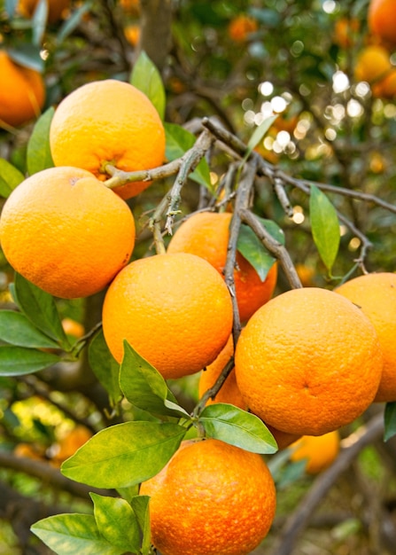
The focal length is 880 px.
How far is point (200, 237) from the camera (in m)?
0.545
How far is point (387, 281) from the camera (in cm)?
53.6
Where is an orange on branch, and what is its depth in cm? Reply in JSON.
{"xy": [108, 132], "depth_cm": 52.4}
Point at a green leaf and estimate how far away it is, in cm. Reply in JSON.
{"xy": [124, 454], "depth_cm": 45.9}
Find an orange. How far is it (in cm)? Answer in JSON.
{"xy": [307, 362], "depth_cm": 46.2}
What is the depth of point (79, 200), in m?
0.477
